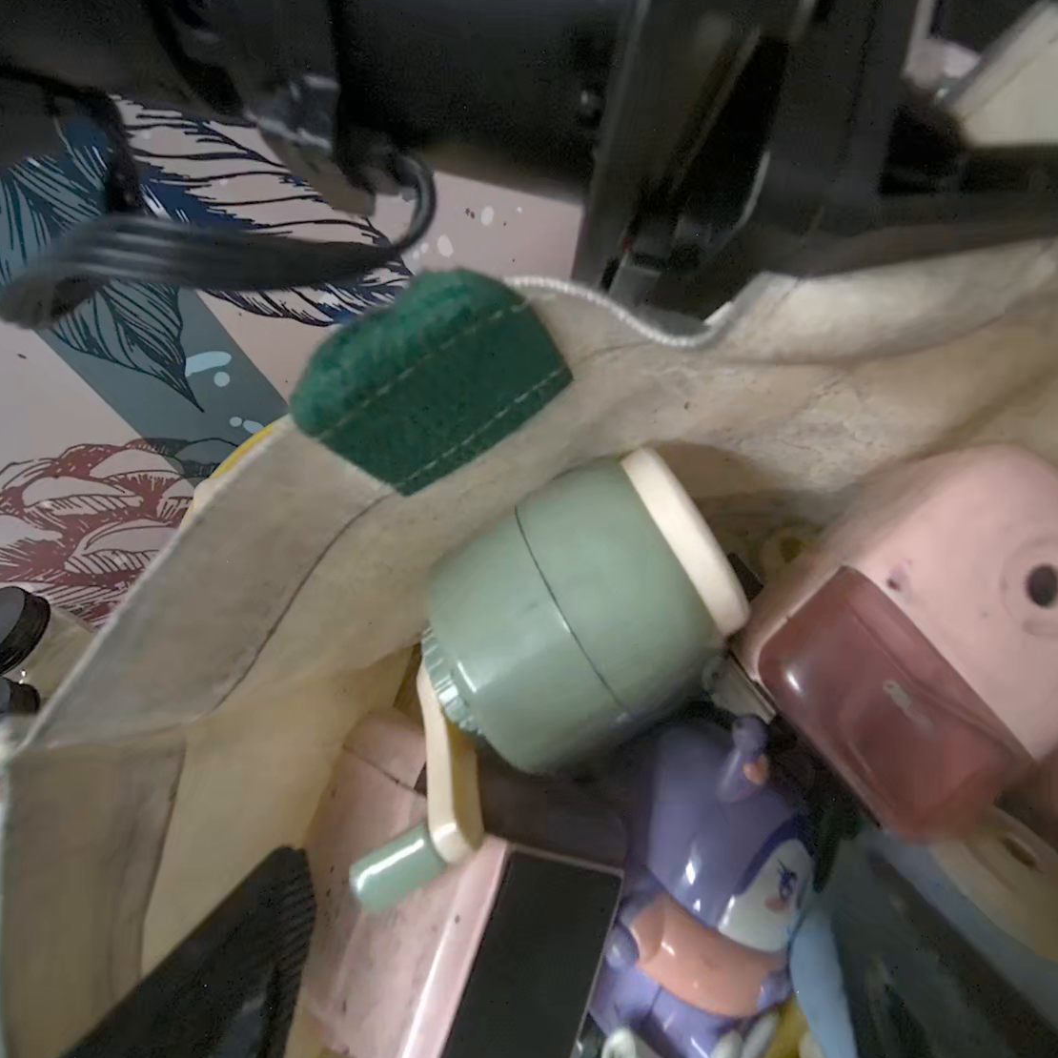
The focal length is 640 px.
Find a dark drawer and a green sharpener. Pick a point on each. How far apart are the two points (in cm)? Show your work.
Dark drawer: pixel (533, 974), depth ≈ 14.9 cm
Green sharpener: pixel (574, 630), depth ≈ 13.9 cm
Difference across the image ≈ 7.7 cm
Depth difference = 14.9 − 13.9 = 1.0 cm
Straight-line distance = √(difference across the image² + depth difference²) = √(7.7² + 1.0²) = 7.8 cm
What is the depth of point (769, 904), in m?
0.172
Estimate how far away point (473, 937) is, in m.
0.138
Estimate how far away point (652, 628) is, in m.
0.140
